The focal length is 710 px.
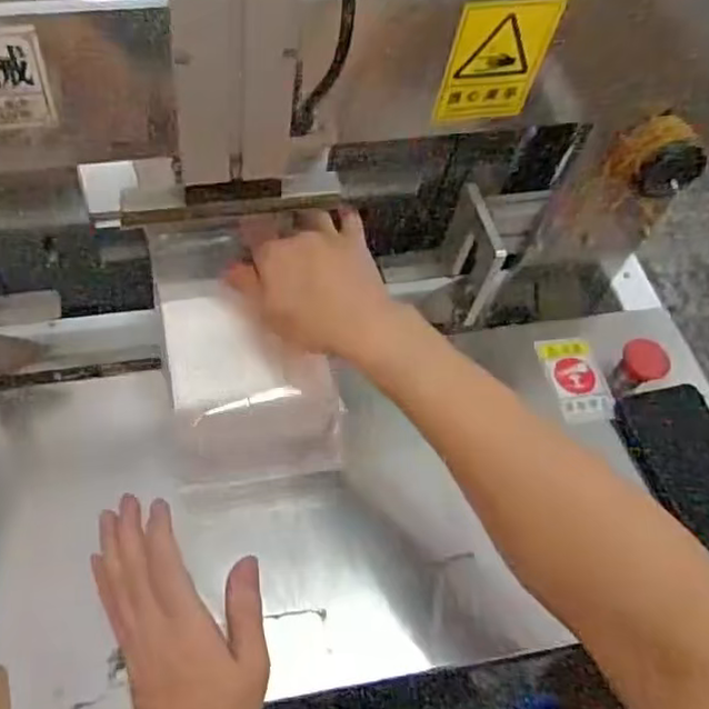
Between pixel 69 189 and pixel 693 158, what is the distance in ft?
1.631

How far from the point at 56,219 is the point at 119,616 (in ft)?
1.169

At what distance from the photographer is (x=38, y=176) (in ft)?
1.944

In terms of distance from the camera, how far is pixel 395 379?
416mm

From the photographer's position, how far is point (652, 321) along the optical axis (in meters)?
0.682

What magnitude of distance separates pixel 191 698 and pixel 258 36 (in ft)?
1.209

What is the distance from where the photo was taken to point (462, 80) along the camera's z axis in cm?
43.7

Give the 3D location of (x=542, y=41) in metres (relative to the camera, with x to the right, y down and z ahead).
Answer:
(0.105, -0.183, 0.428)

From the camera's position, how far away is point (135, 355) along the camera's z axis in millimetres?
623

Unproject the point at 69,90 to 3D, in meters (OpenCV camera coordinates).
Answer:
(-0.250, -0.227, 0.588)

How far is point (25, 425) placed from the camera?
57.7 cm

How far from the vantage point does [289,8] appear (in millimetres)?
337

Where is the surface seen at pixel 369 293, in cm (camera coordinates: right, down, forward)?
(0.5, -3.8, 44.5)

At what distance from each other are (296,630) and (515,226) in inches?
14.25

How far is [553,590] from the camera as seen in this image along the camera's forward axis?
15.09 inches

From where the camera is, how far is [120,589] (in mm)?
435
